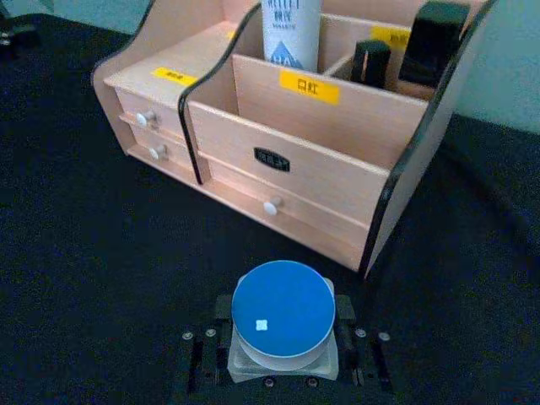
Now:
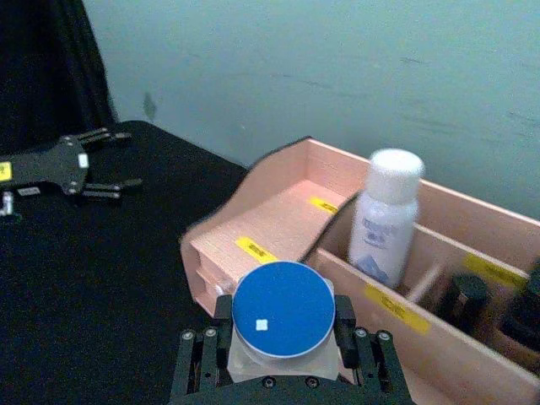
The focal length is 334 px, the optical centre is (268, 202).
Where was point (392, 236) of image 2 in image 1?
[296, 7]
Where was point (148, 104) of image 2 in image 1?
out of view
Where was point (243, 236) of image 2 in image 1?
[160, 68]
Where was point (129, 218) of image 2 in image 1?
[43, 101]
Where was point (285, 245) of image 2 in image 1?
[205, 67]
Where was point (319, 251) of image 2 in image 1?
[234, 55]
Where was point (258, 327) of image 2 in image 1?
moved
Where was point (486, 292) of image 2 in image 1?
[388, 48]
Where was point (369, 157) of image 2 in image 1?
out of view
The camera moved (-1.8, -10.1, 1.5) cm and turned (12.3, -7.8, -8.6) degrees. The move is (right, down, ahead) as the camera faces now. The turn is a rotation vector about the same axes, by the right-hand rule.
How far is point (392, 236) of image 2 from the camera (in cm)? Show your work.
Match in image 1: (296, 7)
Lens distortion: small
Corrected for the turn = (296, 7) rotated by (-12.3, 7.8, 8.6) degrees = (360, 99)
Disparity in y = 99 - 236 = -137 px
Pixels from centre = 99 - 202 = -103 px
Depth = (focal length * move down - pixels from centre * move ahead) / disparity = (334 * (-10.1) - (-103) * 1.5) / (-137) = (-3373.4 - (-154.5)) / (-137) = -3218.9 / (-137) = 23.5 cm
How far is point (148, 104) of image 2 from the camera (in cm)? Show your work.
Match in image 1: out of view, so can't triangulate
Depth ≈ 80.8 cm
